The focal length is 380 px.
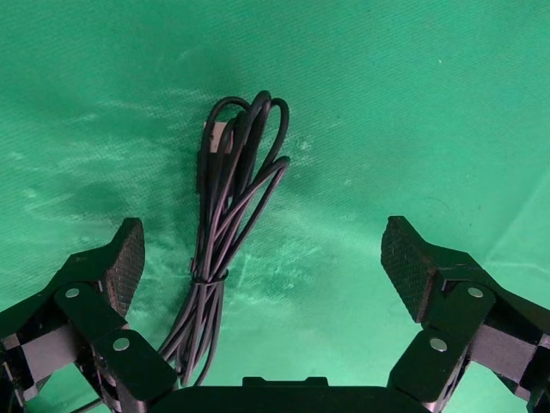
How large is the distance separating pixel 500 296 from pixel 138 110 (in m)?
0.131

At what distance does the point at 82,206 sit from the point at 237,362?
4.54 inches

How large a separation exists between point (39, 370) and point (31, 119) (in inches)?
3.39

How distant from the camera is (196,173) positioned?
0.488 feet

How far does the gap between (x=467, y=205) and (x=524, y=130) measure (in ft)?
0.154

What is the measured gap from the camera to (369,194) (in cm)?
18.8

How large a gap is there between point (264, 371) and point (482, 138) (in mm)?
168

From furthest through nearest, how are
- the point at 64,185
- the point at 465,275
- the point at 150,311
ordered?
the point at 150,311
the point at 64,185
the point at 465,275

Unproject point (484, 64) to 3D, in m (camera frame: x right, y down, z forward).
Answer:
(0.097, -0.067, 0.184)

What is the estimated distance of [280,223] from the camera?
6.94 inches

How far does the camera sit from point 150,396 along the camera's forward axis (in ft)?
0.222

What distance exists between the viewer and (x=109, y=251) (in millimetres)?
115

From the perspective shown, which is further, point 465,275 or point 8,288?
point 8,288

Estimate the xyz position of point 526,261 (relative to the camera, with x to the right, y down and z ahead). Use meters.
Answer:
(0.156, 0.034, 0.247)

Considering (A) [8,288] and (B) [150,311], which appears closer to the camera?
(A) [8,288]

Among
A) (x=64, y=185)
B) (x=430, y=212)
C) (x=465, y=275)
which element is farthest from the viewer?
(x=430, y=212)

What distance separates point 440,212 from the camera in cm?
20.8

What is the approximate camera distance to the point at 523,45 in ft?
0.616

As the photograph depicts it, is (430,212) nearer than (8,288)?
No

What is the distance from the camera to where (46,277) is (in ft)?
0.482

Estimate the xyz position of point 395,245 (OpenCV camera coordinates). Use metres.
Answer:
(0.044, 0.014, 0.143)

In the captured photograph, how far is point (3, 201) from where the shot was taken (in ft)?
0.432

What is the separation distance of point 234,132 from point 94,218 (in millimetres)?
66
